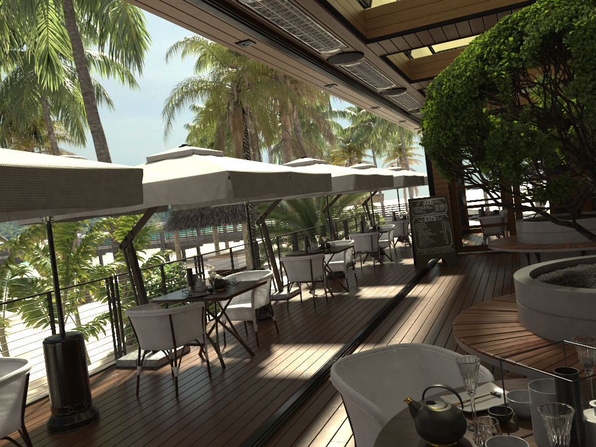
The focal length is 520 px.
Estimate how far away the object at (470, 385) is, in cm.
169.9
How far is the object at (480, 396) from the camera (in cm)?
188.5
